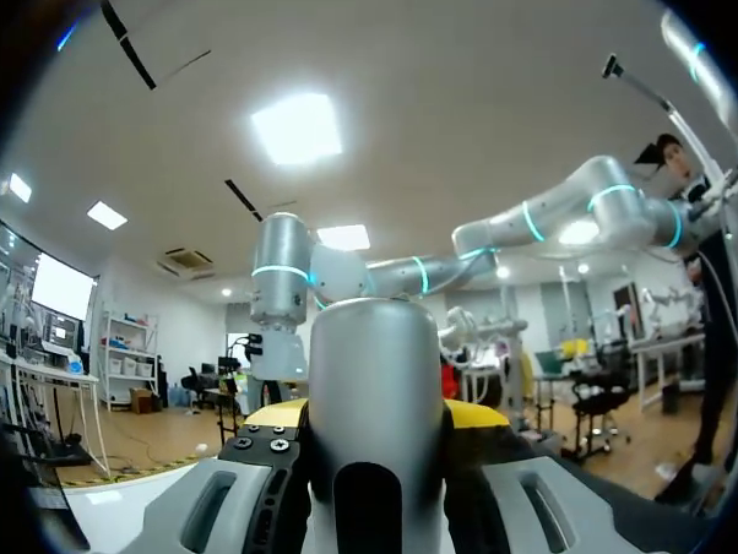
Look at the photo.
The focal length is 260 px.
Between the probe at 375,403 and the point at 171,318, the nearer to the camera turns out to be the probe at 375,403.
The camera is separated from the point at 331,96 by 1.50 m.
From the lens, the point at 391,114 is about 1.69 m away.
The camera depth at the point at 517,329 is 1.68 m.
